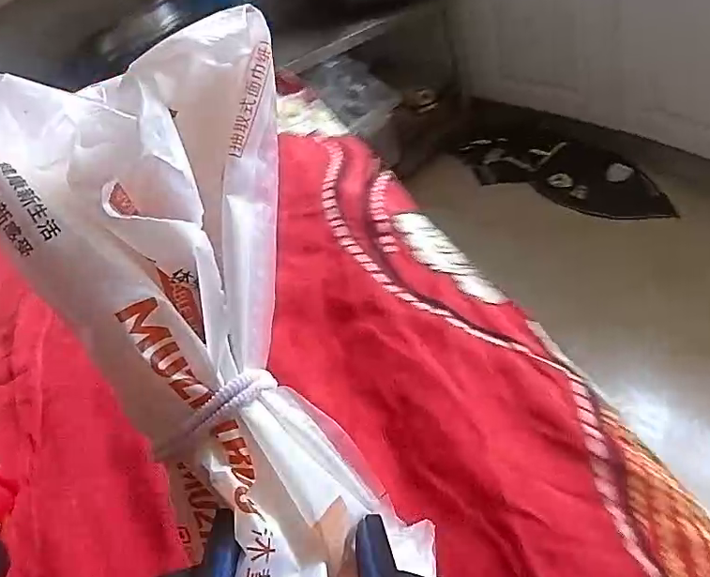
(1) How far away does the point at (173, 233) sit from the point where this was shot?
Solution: Roughly 0.3 feet from the viewpoint.
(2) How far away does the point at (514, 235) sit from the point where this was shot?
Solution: Roughly 4.0 feet from the viewpoint.
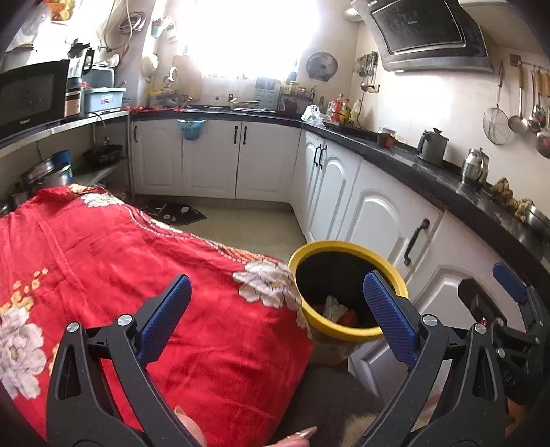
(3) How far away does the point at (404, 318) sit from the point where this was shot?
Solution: Roughly 0.2 feet from the viewpoint.
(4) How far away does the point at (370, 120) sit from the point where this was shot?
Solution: Roughly 4.8 feet from the viewpoint.
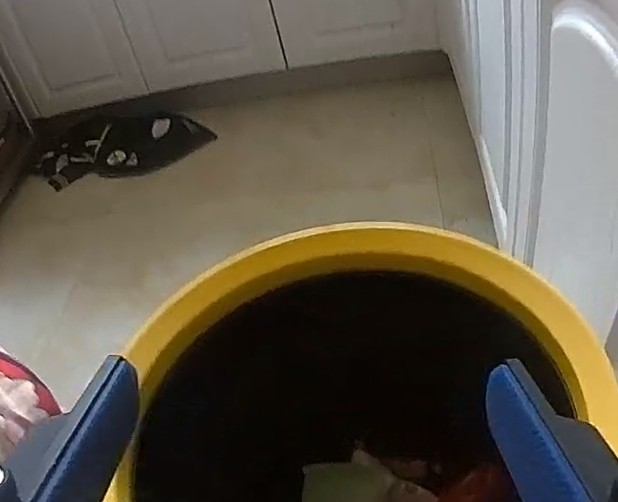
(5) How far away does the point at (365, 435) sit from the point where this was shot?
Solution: Roughly 1.5 feet from the viewpoint.
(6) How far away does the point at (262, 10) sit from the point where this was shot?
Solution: Roughly 4.4 feet from the viewpoint.
